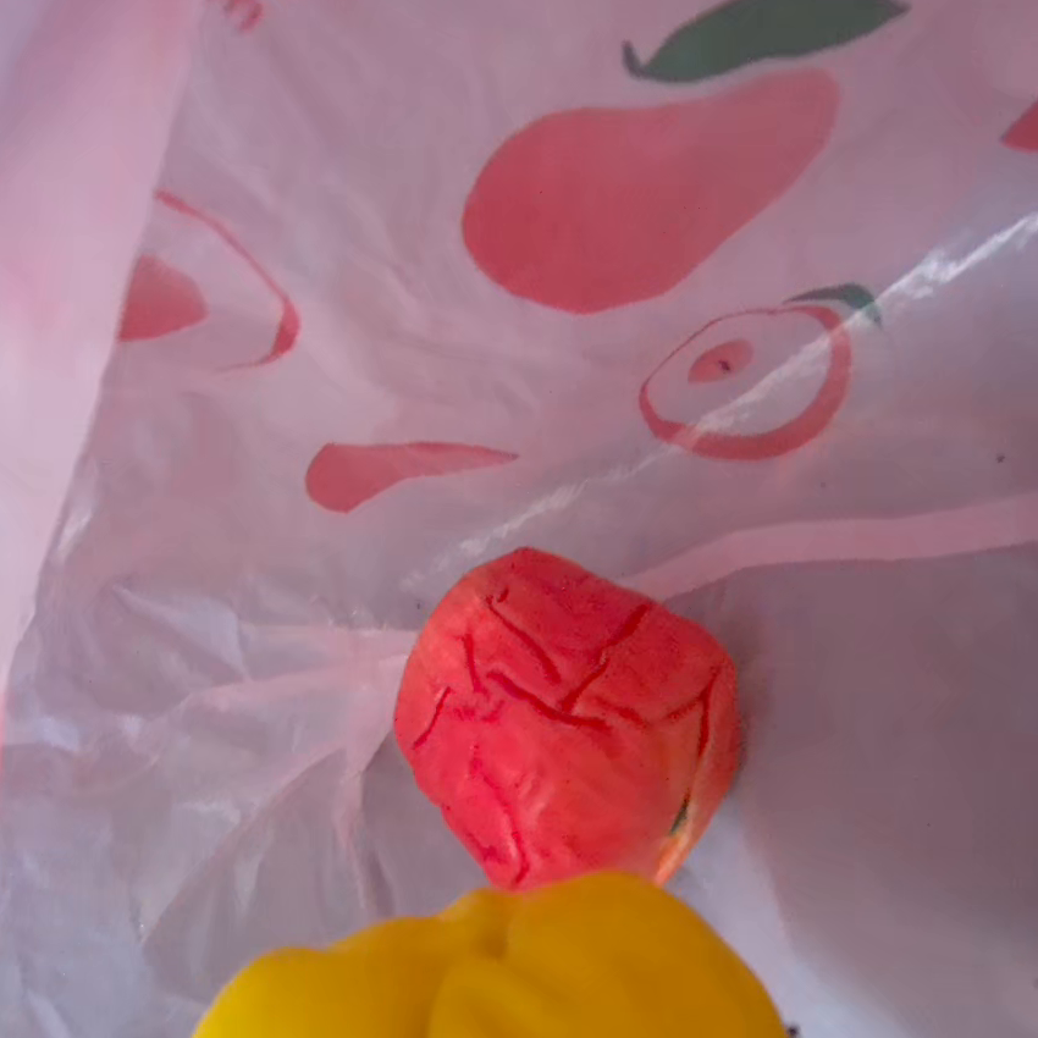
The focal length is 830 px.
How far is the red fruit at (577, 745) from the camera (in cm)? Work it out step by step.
Actual span: about 6.9 cm
Edge pixels: (408, 660), (715, 814)
Span in pixels = sqrt((715 - 408)^2 + (814 - 660)^2) = 343 px
Distance = focal length * actual span / span in pixels = 830 * 6.9 / 343 = 16.7 cm
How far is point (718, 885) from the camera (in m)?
0.186
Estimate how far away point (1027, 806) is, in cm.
15.0
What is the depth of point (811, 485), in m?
0.190
